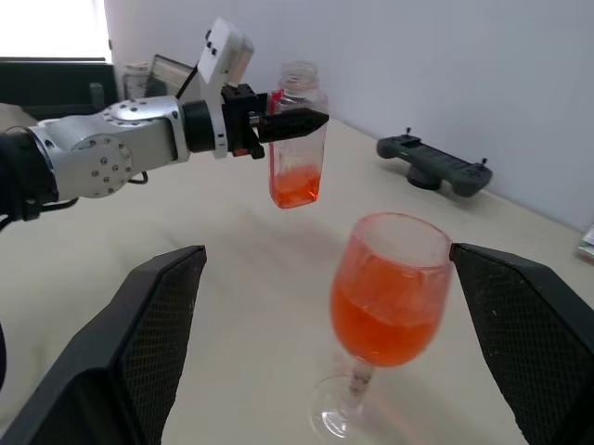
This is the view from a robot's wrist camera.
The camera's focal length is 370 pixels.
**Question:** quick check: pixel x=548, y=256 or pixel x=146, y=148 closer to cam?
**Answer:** Pixel x=146, y=148, by the look of it.

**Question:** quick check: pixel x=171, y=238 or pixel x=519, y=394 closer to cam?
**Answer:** Pixel x=519, y=394, by the look of it.

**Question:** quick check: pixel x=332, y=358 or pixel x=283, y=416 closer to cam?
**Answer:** Pixel x=283, y=416, by the look of it.

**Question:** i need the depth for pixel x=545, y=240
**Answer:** About 55.8 centimeters.

